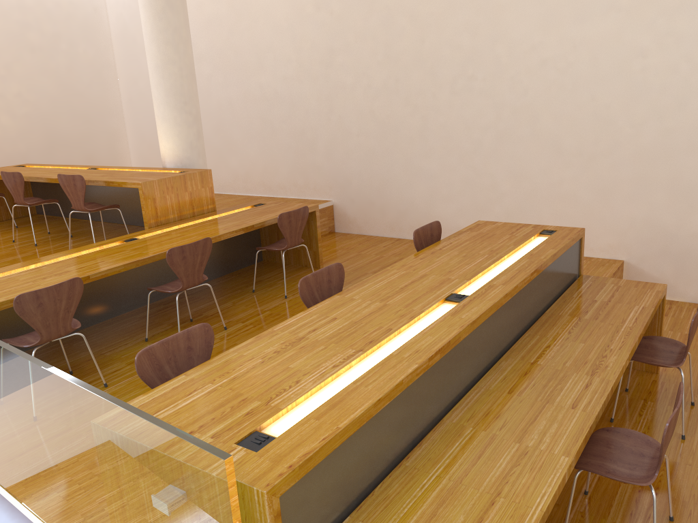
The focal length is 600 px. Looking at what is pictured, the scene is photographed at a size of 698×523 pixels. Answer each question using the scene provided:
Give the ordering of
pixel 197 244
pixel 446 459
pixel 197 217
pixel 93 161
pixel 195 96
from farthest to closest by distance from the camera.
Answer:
pixel 93 161 > pixel 195 96 > pixel 197 217 > pixel 197 244 > pixel 446 459

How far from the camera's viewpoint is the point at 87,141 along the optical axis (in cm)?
835

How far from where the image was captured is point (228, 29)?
7.22 meters

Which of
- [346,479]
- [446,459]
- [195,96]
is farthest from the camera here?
[195,96]

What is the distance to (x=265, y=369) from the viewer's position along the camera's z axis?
2.28 m

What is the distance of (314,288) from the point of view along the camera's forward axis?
10.3 ft

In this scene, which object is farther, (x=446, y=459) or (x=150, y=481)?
(x=446, y=459)

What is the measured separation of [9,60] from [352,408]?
744 cm

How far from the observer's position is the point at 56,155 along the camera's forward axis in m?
8.00

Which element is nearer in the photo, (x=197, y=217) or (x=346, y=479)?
(x=346, y=479)

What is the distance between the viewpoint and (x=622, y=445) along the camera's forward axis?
8.51 ft

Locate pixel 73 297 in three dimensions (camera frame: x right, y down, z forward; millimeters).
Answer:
(-1523, 202, 3348)

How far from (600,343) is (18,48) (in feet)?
24.9

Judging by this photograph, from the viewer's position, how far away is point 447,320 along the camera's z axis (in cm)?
264

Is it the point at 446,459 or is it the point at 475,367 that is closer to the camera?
the point at 446,459

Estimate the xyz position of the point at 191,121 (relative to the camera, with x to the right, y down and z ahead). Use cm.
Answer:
(-150, -133, 574)

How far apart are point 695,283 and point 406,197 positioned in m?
2.80

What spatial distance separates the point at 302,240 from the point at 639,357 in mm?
2751

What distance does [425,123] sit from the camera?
6077 mm

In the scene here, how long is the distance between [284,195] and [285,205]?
188 cm

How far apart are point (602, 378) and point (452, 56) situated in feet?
12.9

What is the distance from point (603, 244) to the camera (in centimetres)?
539

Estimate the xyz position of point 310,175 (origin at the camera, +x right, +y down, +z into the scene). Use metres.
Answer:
(-0.45, -1.01, 7.09)
